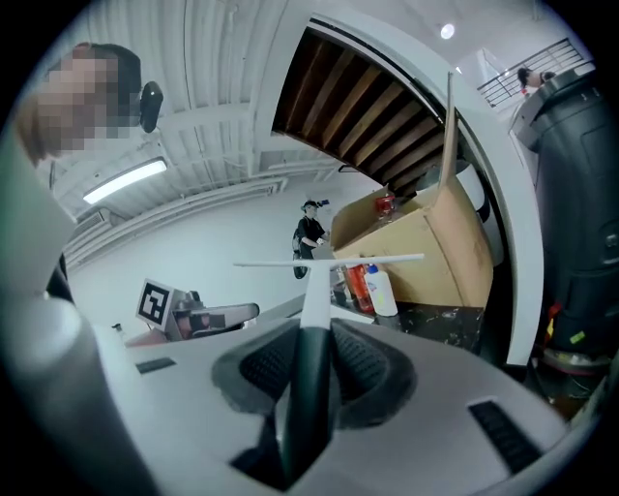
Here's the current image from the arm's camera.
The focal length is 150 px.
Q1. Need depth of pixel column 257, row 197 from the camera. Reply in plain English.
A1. Pixel column 257, row 197 is at a depth of 270.0 cm.

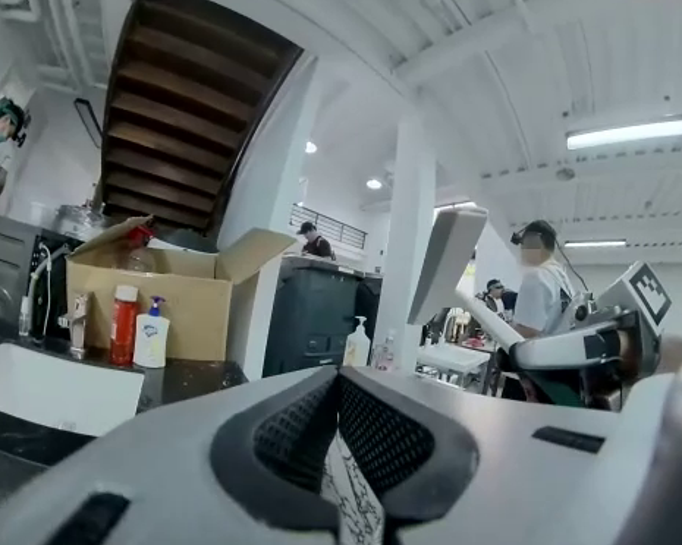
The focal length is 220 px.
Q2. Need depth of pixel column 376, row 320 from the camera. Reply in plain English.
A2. Pixel column 376, row 320 is at a depth of 164.3 cm.

